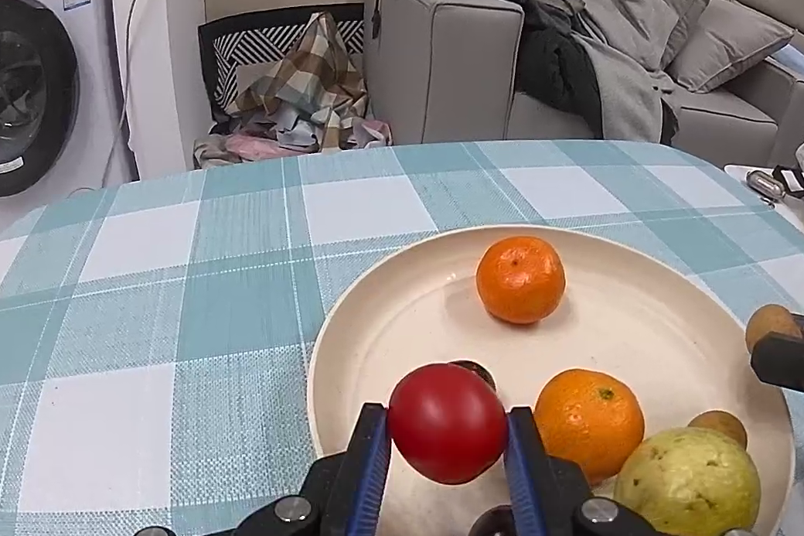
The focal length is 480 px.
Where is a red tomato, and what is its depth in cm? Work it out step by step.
Location: (444, 416)
Edge pixels: (411, 372), (482, 472)
Apparent size = √((482 - 411)² + (472 - 372)²) = 123 px
Real size ≈ 3.0 cm
Distance = focal length · real size / apparent size = 480 · 3.0 / 123 = 11.7 cm
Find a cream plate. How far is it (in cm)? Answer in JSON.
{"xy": [628, 318], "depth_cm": 23.0}
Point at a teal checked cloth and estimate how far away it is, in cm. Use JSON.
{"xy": [113, 367], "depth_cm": 18.0}
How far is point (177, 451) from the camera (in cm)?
15.5
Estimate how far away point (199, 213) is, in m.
0.28
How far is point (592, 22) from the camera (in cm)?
99.7
